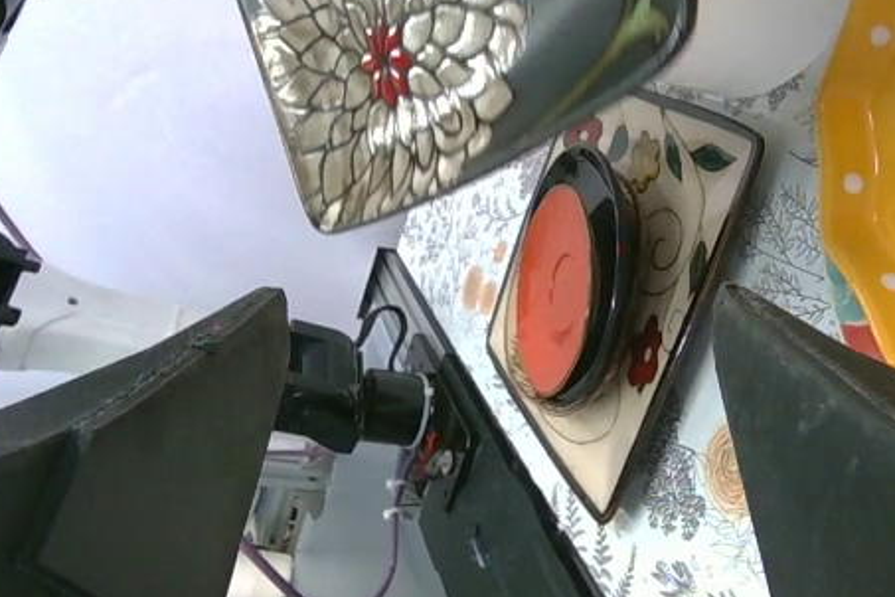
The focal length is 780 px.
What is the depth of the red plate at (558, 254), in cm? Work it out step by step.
Real span ≈ 11.9 cm
Edges: (550, 396), (562, 187)
Apparent span = √((562 − 550)² + (396 − 187)²) = 209 px
Depth = focal length × real span / apparent span = 780 × 11.9 / 209 = 44.4 cm
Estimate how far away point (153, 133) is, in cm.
84.0
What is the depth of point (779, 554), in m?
0.114
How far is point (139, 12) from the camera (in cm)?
79.9
